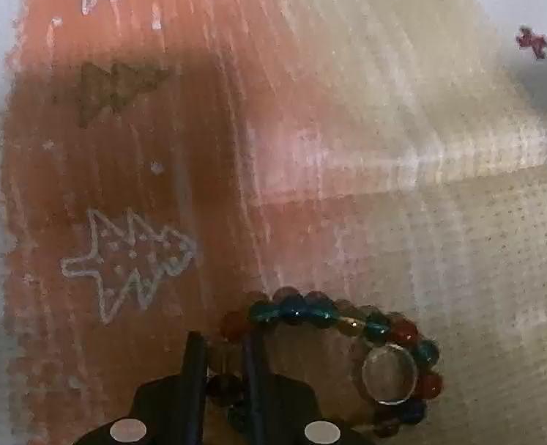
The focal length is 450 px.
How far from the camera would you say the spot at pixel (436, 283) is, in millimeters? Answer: 139 mm
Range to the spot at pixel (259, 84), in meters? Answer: 0.155 m
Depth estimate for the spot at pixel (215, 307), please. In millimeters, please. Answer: 129 mm
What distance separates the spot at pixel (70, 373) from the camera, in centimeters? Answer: 11.6 cm
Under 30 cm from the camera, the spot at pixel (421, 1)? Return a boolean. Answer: true
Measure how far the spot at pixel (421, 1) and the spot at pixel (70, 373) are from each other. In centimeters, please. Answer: 20.1 cm
